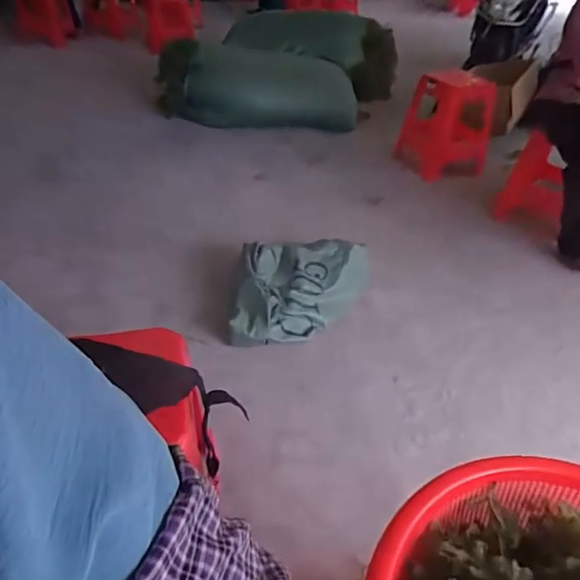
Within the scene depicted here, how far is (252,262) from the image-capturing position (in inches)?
64.13

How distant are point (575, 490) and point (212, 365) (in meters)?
0.98

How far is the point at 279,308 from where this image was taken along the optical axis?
1.52 m

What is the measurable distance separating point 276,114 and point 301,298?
5.254 feet

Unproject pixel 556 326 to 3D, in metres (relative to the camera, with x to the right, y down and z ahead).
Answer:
(0.903, 0.123, 1.652)

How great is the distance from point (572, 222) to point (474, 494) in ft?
5.50

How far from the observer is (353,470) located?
1.19 m

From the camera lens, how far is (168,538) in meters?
0.22

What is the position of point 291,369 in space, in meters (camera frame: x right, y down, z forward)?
(0.003, 0.230, 1.418)

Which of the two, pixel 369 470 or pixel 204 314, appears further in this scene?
pixel 204 314

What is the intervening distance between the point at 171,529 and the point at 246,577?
0.215 feet

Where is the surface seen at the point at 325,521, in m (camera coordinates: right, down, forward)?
(0.079, 0.516, 1.088)

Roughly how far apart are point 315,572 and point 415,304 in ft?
3.09

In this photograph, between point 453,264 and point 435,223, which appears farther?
point 435,223

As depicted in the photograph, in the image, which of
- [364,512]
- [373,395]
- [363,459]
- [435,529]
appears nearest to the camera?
[435,529]

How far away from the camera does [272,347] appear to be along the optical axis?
1.48 m

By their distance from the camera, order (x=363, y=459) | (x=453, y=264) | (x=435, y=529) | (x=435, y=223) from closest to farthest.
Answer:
1. (x=435, y=529)
2. (x=363, y=459)
3. (x=453, y=264)
4. (x=435, y=223)

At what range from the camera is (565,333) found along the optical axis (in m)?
1.63

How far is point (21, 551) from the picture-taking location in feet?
0.52

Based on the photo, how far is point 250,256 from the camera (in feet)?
5.38

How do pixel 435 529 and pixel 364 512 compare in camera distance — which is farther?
pixel 364 512

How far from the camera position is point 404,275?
179.6cm

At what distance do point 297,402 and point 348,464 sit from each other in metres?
0.22
